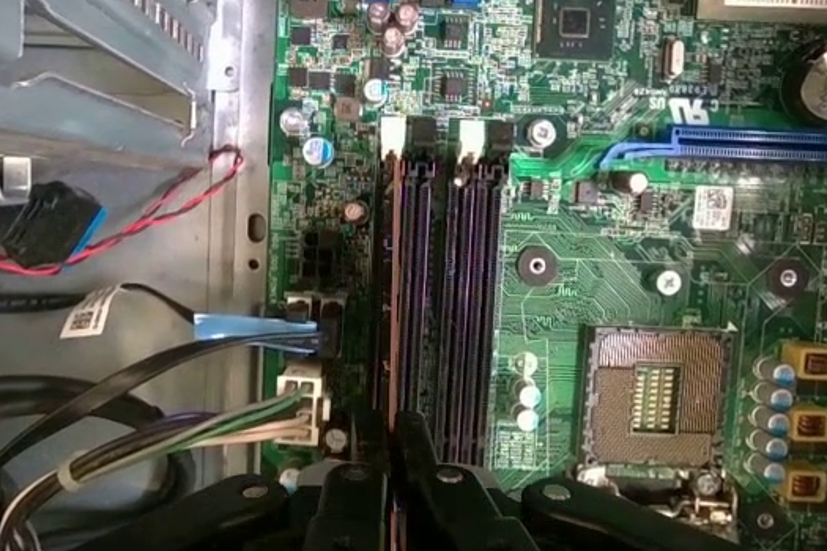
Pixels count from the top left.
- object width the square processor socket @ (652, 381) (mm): 41
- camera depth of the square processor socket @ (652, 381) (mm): 186
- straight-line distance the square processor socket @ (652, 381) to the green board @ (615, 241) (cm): 4.4
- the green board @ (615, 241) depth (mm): 184
